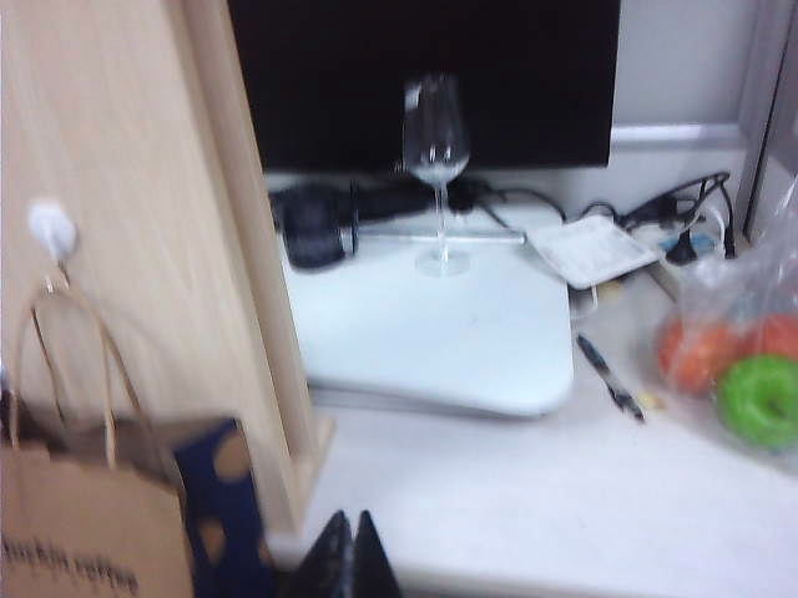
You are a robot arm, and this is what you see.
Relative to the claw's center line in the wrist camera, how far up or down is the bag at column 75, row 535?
down by 0.238 meters
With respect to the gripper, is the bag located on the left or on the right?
left
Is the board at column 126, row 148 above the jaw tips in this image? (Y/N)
Y
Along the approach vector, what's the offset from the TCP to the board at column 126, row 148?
0.241 meters
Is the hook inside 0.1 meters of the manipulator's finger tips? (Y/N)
N
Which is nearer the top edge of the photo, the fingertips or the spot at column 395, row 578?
the fingertips
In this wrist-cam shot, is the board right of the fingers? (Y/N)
N
